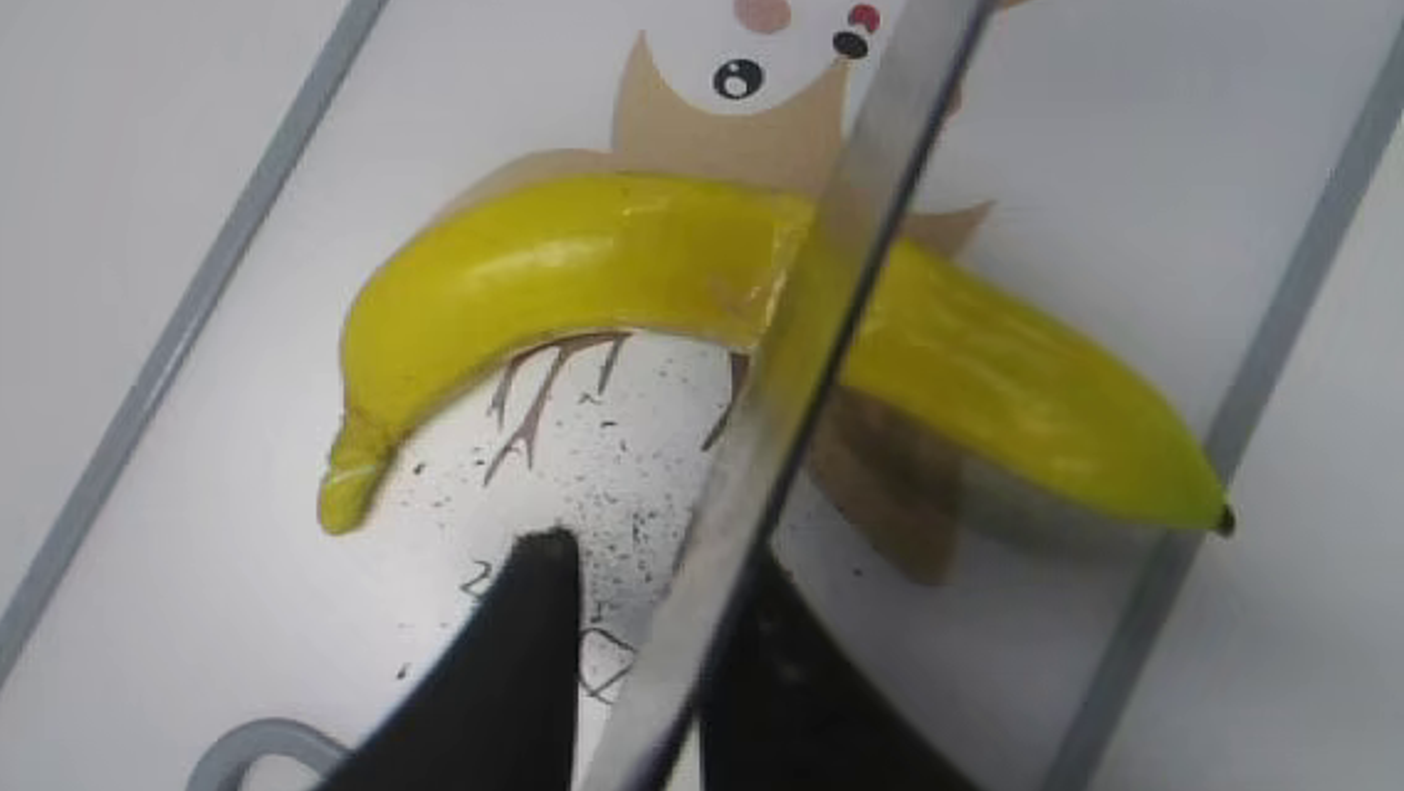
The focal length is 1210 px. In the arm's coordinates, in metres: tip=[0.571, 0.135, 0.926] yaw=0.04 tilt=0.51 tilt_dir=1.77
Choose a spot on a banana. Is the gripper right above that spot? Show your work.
Banana: at (567, 283)
Spot straight below the gripper: (689, 551)
Offset right in the picture ≈ -0.024 m
Offset up in the picture ≈ 0.055 m
Picture right, in the arm's axes = (cos(yaw), sin(yaw)) = (cos(0.04), sin(0.04)) = (0.999, 0.040)
Picture up, in the arm's axes = (-sin(yaw), cos(yaw)) = (-0.040, 0.999)
Move = offset right · picture right + offset up · picture up = -0.024 · (0.999, 0.040) + 0.055 · (-0.040, 0.999) = (-0.026, 0.054) m
Goal = tip + move = (0.571, 0.135) + (-0.026, 0.054) = (0.545, 0.189) m
Distance to move = √((-0.026)² + 0.054²) = 0.060 m
Lined up (within 0.02 m)? 0.060 ≥ 0.02, so no
